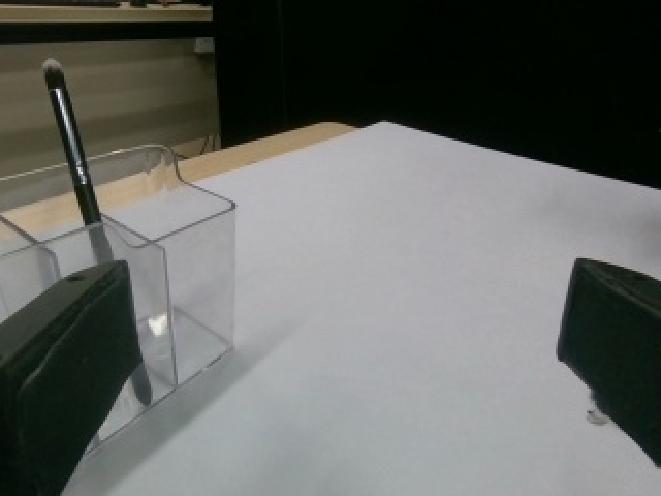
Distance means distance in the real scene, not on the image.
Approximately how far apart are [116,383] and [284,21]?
5.407 feet

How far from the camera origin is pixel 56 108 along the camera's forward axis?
177 millimetres

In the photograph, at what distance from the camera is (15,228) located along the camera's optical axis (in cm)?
14.8

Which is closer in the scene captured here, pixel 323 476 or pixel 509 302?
pixel 323 476

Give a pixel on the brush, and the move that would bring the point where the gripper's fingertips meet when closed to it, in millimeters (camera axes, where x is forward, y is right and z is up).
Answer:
(81, 164), offset (68, -107, 43)

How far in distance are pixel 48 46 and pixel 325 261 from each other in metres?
1.45

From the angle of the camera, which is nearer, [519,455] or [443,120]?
[519,455]

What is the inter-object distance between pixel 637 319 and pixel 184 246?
6.09 inches

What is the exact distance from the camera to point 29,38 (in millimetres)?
899

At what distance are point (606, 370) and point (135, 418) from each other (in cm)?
18.8

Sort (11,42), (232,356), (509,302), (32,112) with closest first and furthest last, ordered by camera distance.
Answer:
(232,356)
(509,302)
(11,42)
(32,112)

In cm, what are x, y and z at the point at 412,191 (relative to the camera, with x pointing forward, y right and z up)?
(47.2, 8.4, 5.9)

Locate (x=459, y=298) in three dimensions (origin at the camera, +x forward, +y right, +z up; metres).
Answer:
(0.314, 0.088, -0.035)

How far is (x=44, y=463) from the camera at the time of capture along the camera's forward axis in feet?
0.20

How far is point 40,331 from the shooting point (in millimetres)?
62

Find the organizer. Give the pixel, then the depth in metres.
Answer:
(174,269), 0.181 metres

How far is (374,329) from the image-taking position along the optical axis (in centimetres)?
27.6

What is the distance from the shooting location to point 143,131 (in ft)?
5.66

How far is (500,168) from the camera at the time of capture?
0.56m
